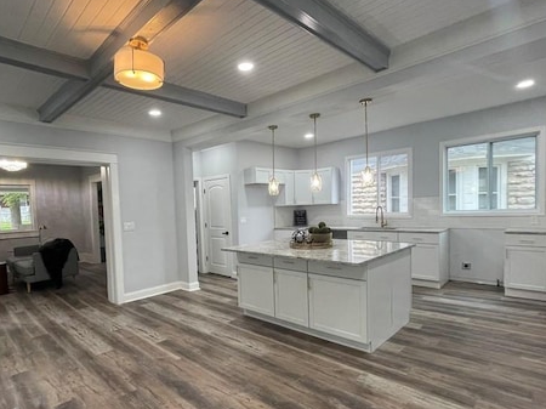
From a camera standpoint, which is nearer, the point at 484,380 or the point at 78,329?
the point at 484,380

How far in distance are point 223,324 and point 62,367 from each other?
1.70 metres

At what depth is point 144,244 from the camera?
16.0ft

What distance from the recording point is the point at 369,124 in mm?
5653

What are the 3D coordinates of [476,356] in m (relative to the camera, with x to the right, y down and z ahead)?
(1.78, 1.37, 2.93)

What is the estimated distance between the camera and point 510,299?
15.1 feet

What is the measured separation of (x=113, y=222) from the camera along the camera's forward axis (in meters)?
4.46

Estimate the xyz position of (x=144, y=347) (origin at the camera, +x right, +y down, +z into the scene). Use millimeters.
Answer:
(-1337, 1487, 3019)

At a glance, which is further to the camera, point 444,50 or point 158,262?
point 158,262

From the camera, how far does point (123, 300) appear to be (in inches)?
176

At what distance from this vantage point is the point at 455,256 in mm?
5568

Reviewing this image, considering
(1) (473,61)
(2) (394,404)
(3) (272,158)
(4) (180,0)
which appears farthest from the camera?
(3) (272,158)

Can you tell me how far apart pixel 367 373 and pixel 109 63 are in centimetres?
329

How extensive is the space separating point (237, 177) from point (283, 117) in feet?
7.97

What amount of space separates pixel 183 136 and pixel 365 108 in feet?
9.14

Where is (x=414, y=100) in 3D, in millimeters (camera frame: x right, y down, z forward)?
(1843, -1375, 4480)

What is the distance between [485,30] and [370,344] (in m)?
2.69

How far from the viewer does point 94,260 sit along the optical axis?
786 centimetres

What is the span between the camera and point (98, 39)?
2.38 meters

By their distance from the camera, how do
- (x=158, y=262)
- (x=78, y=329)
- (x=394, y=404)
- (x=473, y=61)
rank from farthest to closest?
(x=158, y=262), (x=78, y=329), (x=473, y=61), (x=394, y=404)

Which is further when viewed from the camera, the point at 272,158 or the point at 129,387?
the point at 272,158

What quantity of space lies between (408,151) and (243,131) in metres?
3.24

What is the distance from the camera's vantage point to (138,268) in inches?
188
